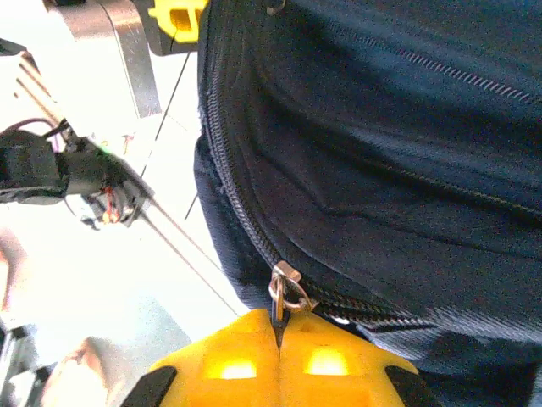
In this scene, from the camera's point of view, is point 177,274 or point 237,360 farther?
point 177,274

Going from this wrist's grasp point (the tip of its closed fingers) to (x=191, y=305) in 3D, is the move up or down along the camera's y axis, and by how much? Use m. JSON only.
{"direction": "down", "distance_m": 0.097}

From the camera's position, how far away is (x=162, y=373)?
0.204ft

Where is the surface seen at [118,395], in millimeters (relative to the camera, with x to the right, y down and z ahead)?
(-261, 322, 567)

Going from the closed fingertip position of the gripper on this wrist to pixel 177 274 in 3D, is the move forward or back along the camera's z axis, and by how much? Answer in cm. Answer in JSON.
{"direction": "forward", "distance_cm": 36.2}

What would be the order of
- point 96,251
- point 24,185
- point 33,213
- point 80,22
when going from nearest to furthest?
point 80,22 → point 24,185 → point 96,251 → point 33,213

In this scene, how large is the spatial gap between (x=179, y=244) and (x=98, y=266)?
206 mm

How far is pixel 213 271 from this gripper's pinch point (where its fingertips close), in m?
0.336

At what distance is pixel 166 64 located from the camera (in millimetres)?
423

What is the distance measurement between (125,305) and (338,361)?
1.753 ft

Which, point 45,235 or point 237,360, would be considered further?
point 45,235

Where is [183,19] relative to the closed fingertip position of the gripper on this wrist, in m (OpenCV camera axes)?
(-0.045, -0.126, 0.069)

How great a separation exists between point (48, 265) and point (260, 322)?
71.5 centimetres

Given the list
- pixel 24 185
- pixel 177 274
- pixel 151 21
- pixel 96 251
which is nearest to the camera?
pixel 151 21

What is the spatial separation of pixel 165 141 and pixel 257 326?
39.9 cm

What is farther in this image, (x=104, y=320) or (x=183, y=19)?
(x=104, y=320)

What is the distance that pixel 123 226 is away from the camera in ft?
1.661

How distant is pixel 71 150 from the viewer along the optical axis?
512mm

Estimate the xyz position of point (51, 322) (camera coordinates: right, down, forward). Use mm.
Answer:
(-441, 232, 665)

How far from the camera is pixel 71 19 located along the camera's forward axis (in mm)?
93

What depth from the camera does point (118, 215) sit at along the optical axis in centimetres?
48.4

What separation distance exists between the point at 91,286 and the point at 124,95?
1.825 ft

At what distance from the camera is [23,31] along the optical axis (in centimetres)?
8.9

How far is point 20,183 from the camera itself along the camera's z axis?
0.379m

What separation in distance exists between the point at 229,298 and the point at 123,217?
0.670 feet

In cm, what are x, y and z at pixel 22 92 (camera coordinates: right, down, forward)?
(-46.9, -21.6, 62.6)

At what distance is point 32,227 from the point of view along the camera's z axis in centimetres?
66.6
